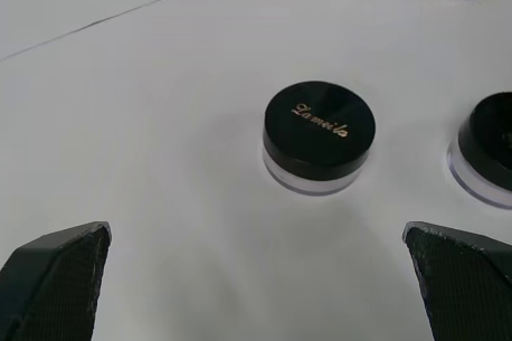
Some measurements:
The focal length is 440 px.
How far into the scene is the compacts, counting from the camera? -> 20.2 centimetres
What's the compacts's width? -> 5.0 centimetres
